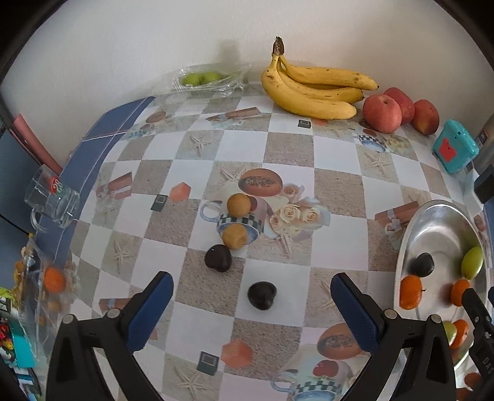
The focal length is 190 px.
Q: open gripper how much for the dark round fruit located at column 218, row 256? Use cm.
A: 2.5 centimetres
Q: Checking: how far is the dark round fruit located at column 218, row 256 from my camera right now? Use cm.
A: 17.4 centimetres
